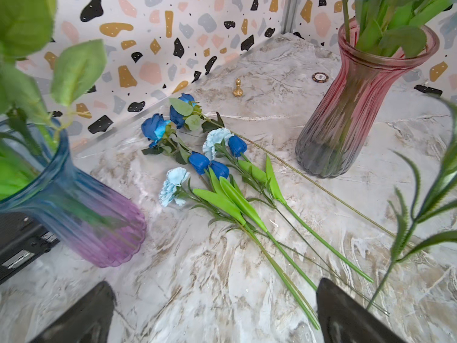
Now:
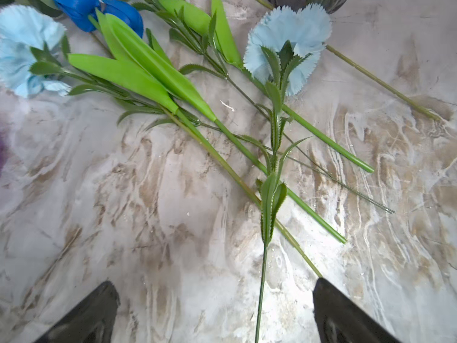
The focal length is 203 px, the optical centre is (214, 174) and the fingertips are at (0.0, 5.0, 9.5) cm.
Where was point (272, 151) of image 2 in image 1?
[302, 256]
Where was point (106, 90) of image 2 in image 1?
[206, 206]
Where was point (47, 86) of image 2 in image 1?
[176, 201]
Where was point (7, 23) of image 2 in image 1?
[171, 175]
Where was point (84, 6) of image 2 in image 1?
[203, 166]
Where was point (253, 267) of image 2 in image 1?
[289, 337]
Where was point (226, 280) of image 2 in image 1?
out of view
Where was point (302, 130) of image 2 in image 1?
[322, 245]
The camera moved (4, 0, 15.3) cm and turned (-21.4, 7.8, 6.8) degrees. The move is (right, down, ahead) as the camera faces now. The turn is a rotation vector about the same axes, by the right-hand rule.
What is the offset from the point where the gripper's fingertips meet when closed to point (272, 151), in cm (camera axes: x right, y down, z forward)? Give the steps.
Same point in image 1: (302, 256)
Lens distortion: small, but non-square pixels can throw off triangulation
Depth by eye: about 19.5 cm
Right of the camera = (x - centre x) * depth / focal length = (272 - 214) * 19.5 / 203 = 5.6 cm
Down from the camera = (y - centre y) * depth / focal length = (151 - 174) * 19.5 / 203 = -2.2 cm
From the fingertips = (right, down, depth) - fingertips = (5.6, -2.2, 19.5) - (0.0, 5.0, 9.5) = (5.6, -7.2, 10.0) cm
Would the fingertips close on that exact spot? no
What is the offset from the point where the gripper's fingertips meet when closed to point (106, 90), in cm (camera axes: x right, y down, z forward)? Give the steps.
Same point in image 1: (206, 206)
Lens distortion: small
Without the rotation = (206, 206) rotated by (21.4, -7.8, -6.8) degrees = (177, 132)
Parallax in x = 177 - 106 = 71 px
Pixels from centre = 177 - 214 = -37 px
Depth = (focal length * move right - pixels from centre * move ahead) / parallax = (203 * 4 - (-37) * 15.3) / 71 = (812 - (-566.1)) / 71 = 1378.1 / 71 = 19.4 cm
Right of the camera: about -10.3 cm
Down from the camera: about -7.5 cm
From the fingertips = (right, down, depth) - fingertips = (-10.3, -7.5, 19.4) - (0.0, 5.0, 9.5) = (-10.3, -12.5, 9.9) cm
Would the fingertips close on that exact spot? no
